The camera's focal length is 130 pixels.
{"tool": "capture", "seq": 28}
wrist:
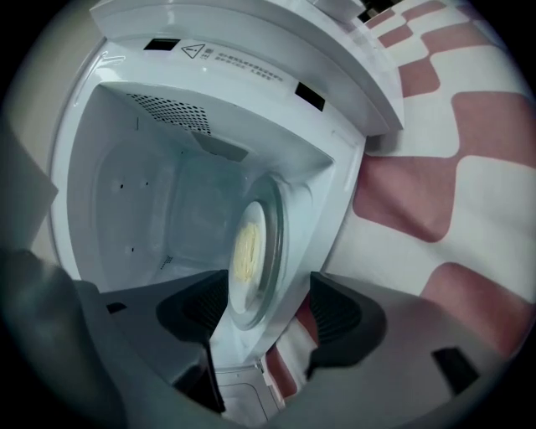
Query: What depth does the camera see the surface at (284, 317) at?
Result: Looks like 0.109 m.
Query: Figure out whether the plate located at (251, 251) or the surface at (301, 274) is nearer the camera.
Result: The surface at (301, 274), I think.
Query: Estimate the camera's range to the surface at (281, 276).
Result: Depth: 0.109 m.
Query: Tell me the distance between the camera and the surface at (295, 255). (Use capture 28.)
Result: The depth is 0.104 m.
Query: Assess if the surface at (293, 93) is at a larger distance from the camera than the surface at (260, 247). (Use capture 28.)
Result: No
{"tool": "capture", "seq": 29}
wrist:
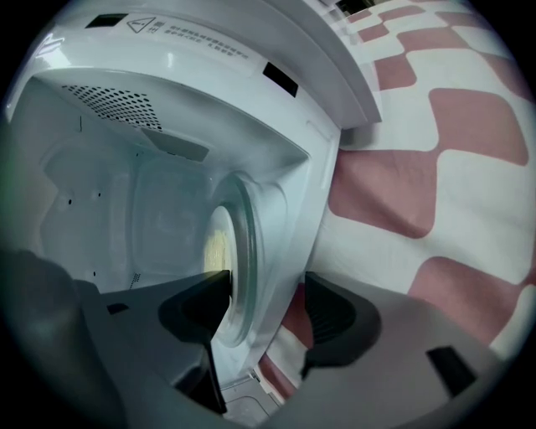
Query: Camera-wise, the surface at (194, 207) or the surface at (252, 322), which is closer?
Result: The surface at (252, 322), it seems.
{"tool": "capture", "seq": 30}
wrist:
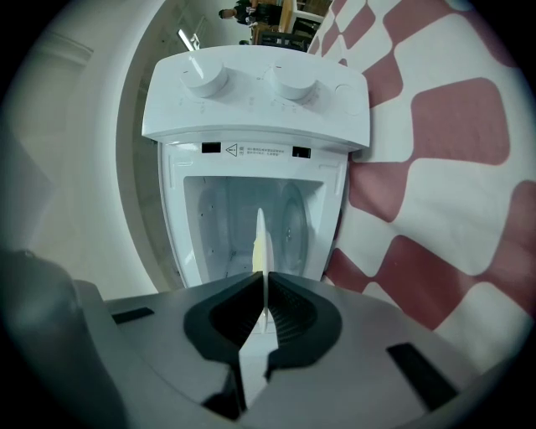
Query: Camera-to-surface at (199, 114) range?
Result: Depth: 0.090 m.
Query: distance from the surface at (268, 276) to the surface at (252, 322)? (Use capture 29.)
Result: About 0.050 m apart.
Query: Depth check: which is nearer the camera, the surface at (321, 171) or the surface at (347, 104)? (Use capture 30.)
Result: The surface at (347, 104), I think.
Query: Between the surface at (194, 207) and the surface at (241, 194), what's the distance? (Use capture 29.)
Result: Looks like 0.194 m.
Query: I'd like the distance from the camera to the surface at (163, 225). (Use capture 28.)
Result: It's roughly 0.245 m from the lens.
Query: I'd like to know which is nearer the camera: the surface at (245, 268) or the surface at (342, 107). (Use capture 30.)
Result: I'd say the surface at (342, 107).
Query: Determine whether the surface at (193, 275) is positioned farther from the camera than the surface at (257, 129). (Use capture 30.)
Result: Yes
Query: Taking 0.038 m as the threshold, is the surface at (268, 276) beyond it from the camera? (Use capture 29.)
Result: Yes
